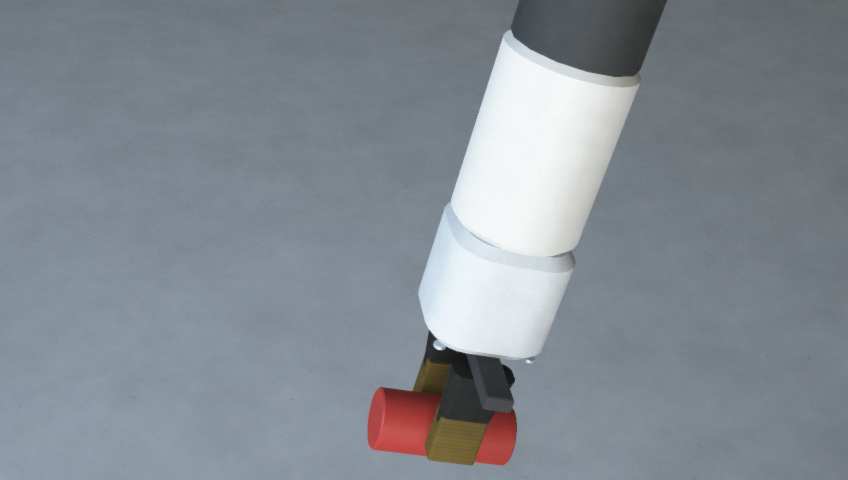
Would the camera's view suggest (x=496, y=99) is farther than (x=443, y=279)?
No

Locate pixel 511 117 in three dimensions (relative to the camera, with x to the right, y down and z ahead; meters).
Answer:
(0.030, -0.042, 0.377)

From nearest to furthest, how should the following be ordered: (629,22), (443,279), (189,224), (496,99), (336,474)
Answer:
(629,22), (496,99), (443,279), (336,474), (189,224)

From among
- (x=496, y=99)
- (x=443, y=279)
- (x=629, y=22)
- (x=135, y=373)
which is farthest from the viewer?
(x=135, y=373)

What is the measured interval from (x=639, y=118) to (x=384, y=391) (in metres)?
0.83

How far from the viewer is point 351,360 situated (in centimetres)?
84.5

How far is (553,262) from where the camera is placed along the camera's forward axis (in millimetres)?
402

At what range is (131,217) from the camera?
100.4cm

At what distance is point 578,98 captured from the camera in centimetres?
36.6

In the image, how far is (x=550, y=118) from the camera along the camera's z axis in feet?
1.22

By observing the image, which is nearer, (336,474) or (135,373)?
(336,474)

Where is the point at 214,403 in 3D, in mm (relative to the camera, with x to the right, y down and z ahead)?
(-153, 120, 798)

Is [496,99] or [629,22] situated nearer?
[629,22]

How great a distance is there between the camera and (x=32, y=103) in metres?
1.19

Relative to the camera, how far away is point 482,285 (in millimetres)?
399

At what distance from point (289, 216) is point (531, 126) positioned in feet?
2.18

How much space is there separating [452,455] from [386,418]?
1.20 inches

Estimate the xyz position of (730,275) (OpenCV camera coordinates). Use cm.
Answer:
(27.1, 3.1, 96.5)

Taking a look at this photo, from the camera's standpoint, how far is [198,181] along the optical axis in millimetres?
1063

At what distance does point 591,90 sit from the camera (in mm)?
365

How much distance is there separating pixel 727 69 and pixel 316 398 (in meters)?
0.77

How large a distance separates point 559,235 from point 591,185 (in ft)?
0.07

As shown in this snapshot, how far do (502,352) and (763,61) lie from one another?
1.06 metres
